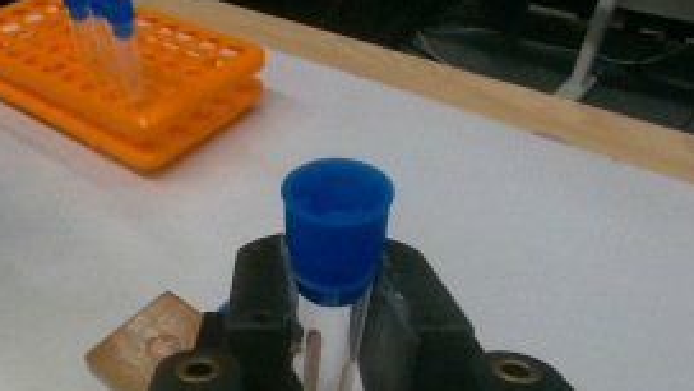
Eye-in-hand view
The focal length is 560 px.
How long does the blue cap seen at <335, 190> measure from end to end? Report lengths in centimetres. Roughly is fine. Spell it out. two centimetres
